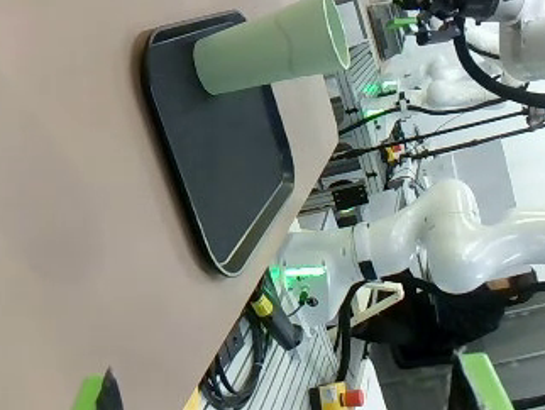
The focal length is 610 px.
1. is the spot at (210, 12) further away than 150 centimeters from cam
Write 1 for yes and 0 for no.
0
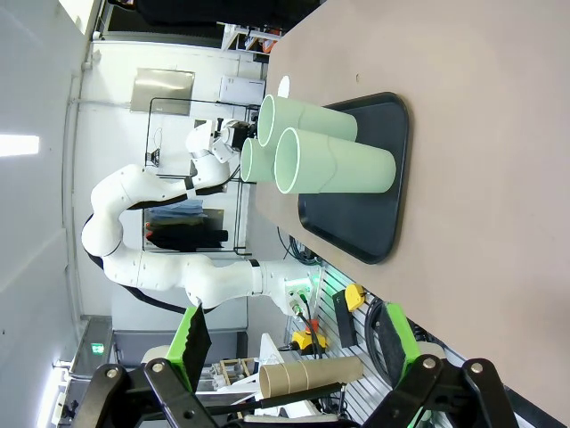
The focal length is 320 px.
2. is the spot at (36, 375) further away than 600 centimeters from cam
Write 1 for yes and 0 for no.
0
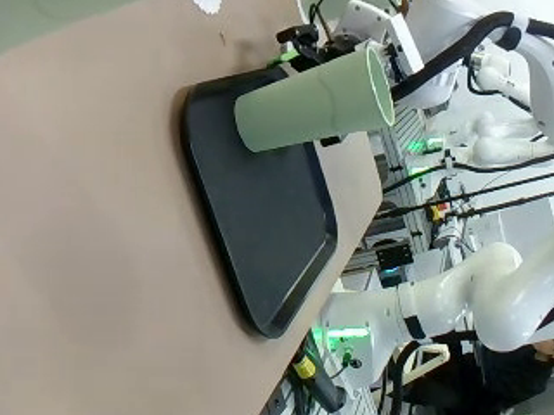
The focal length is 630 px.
3. is the spot at (421, 204) further away than 400 centimeters from cam
Write 1 for yes and 0 for no.
0
